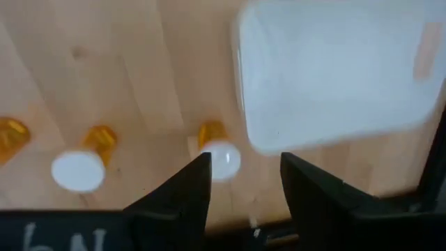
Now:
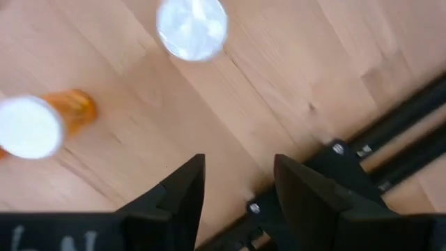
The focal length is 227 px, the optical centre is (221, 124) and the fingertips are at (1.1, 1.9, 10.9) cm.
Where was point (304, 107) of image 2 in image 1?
[251, 198]
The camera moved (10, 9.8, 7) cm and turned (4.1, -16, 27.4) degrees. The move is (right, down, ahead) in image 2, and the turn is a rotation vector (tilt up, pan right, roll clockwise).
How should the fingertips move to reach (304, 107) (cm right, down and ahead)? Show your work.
In image 1: (251, 198)
Lens distortion: small
Corrected for the turn = (251, 198) rotated by (-4.1, 16, -27.4) degrees = (359, 183)
Shift in y = 183 - 107 = 76 px
Pixels from centre = 183 - 124 = 59 px
Depth = (focal length * move down - pixels from centre * move ahead) / shift = (227 * 9.8 - 59 * 7) / 76 = (2224.6 - 413) / 76 = 1811.6 / 76 = 23.8 cm
Right of the camera = (x - centre x) * depth / focal length = (304 - 221) * 23.8 / 227 = 8.7 cm
Down from the camera = (y - centre y) * depth / focal length = (107 - 124) * 23.8 / 227 = -1.8 cm
From the fingertips = (right, down, depth) - fingertips = (8.7, -1.8, 23.8) - (1.1, 1.9, 10.9) = (7.6, -3.7, 12.9) cm
Between the fingers? no
